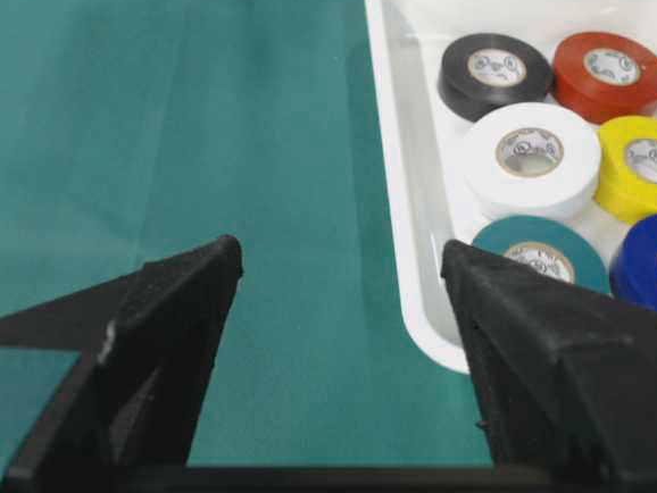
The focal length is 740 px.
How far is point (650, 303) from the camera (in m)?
0.364
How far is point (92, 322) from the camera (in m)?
0.097
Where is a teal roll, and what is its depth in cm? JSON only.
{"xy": [537, 242], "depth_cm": 38.0}
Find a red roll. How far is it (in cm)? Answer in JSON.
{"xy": [609, 77], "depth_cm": 47.0}
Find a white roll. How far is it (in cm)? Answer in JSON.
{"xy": [531, 155], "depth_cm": 43.1}
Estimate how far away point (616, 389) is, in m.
0.081
